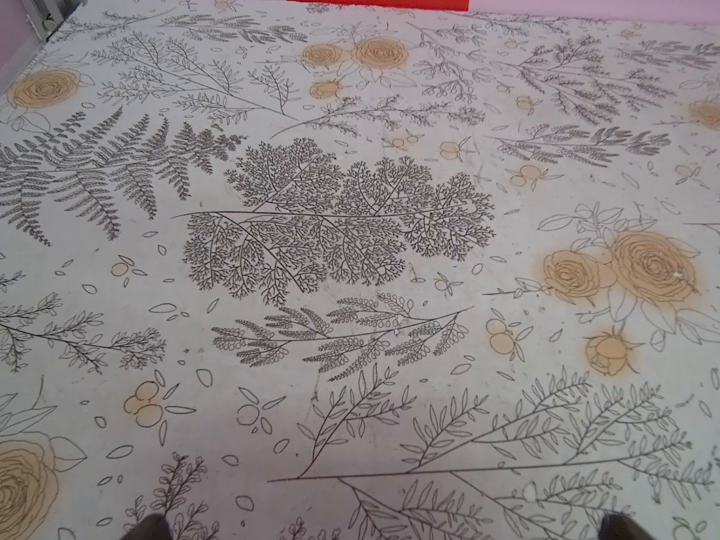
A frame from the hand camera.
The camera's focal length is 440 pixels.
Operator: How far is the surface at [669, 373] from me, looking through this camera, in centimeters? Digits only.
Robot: 17.1
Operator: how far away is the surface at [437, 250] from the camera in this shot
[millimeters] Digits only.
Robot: 212
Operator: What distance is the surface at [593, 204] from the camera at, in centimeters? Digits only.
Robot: 22.7
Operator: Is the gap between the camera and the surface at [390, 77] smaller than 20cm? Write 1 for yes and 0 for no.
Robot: 0
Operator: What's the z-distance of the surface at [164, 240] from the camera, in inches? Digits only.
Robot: 8.7
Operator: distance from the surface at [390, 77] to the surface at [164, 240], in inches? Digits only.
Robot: 6.9
